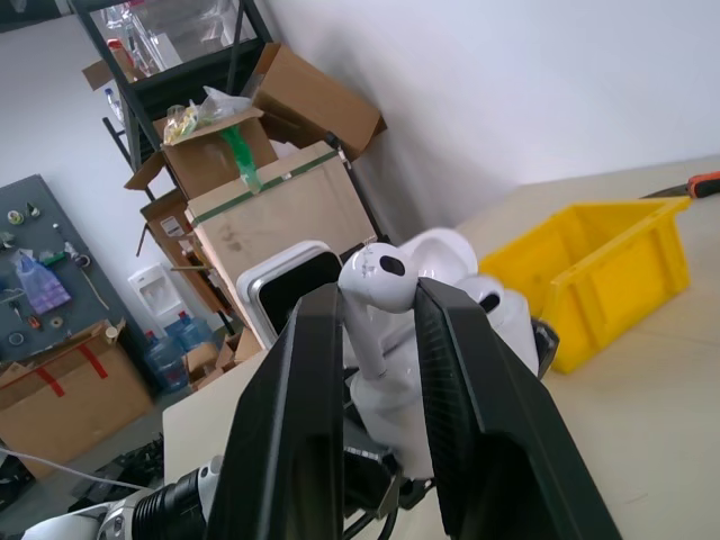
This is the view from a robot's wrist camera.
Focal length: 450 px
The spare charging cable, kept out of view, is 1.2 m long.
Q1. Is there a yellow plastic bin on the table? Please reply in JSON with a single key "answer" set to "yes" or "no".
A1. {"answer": "yes"}

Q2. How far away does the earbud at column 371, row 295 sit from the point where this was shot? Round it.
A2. around 10 centimetres

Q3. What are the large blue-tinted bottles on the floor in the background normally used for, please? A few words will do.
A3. Holding drinking water

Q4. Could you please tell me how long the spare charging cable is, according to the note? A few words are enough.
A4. 1.2 m

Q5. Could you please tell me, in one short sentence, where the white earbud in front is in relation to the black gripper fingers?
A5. The white earbud is between the two black gripper fingers.

